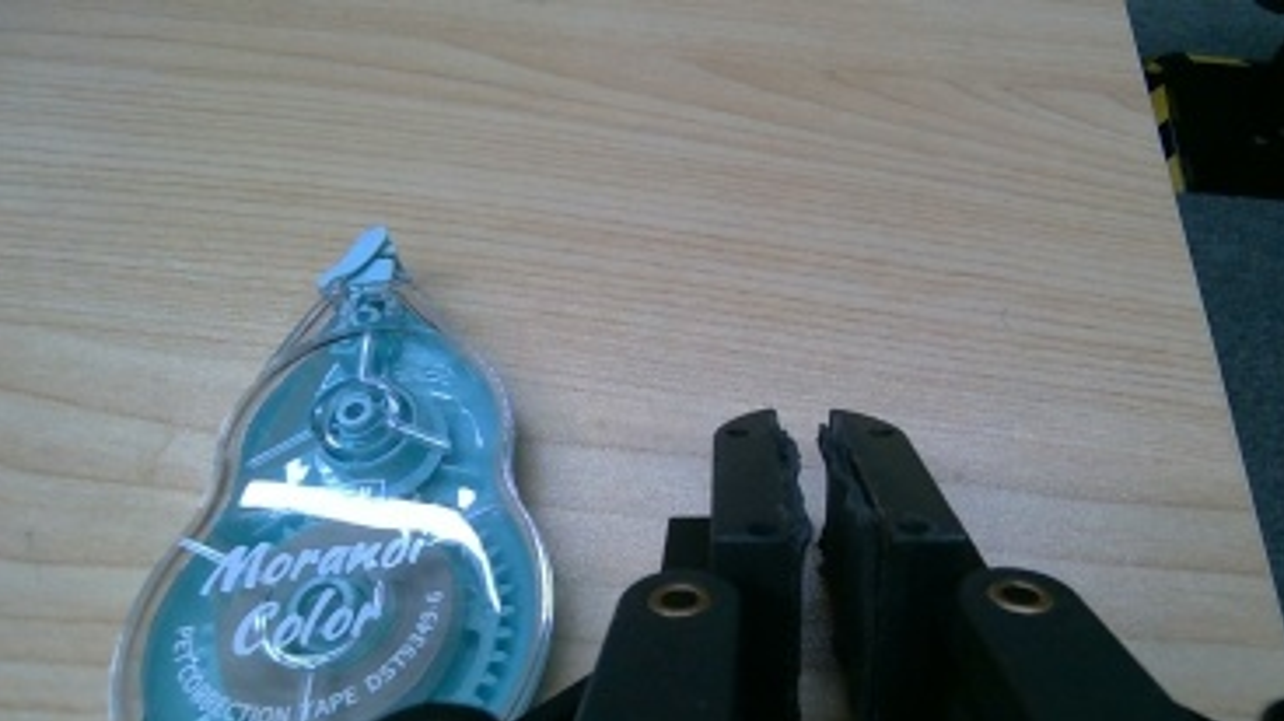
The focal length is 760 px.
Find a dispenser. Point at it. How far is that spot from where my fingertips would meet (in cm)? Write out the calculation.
Where the fingertips would meet: pixel (797, 463), depth: about 11.2 cm
Dispenser: pixel (337, 579), depth: about 9.5 cm
Ahead = object depth - fingertip depth = 9.5 - 11.2 = -1.7 cm
Right of the fingertips: about -5.9 cm
Down from the fingertips: about 1.3 cm
Distance = sqrt(ahead^2 + right^2 + down^2) = sqrt((-1.7)^2 + (-5.9)^2 + 1.3^2) = 6.3 cm
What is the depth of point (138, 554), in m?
0.11
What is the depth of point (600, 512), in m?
0.12
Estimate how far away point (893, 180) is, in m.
0.16
